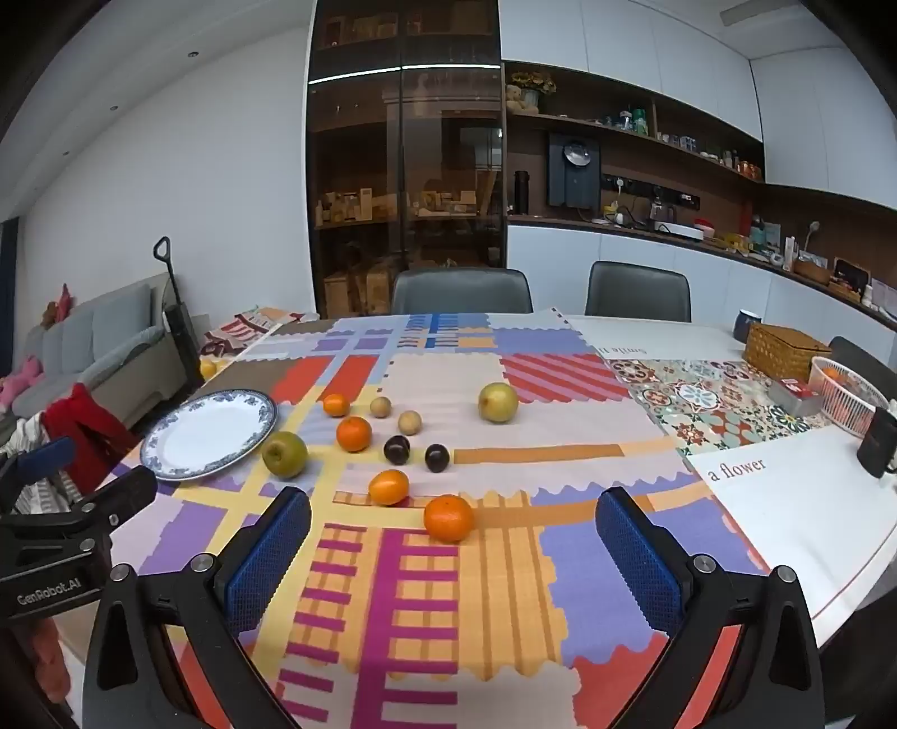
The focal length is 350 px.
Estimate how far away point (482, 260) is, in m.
1.50
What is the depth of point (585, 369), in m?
0.56
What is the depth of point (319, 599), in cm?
20.8
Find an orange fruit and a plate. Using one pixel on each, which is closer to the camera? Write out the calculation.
Orange fruit: at (447, 515), depth ≈ 25.4 cm
Plate: at (213, 429), depth ≈ 38.9 cm
Comparison: 25.4 < 38.9
Answer: orange fruit
